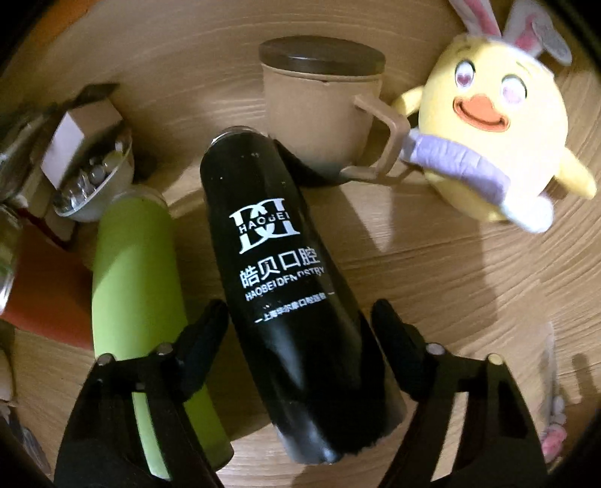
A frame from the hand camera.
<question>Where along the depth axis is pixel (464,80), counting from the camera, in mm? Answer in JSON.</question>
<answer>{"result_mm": 111}</answer>
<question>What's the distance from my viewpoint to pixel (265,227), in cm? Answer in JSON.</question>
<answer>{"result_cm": 10}</answer>
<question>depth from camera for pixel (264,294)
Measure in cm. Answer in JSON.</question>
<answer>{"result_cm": 9}</answer>
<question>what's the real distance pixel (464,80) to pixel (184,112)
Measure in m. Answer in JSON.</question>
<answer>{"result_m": 0.26}</answer>
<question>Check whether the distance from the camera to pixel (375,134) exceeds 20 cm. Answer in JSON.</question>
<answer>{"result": true}</answer>
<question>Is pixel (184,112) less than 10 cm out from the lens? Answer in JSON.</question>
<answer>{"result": false}</answer>
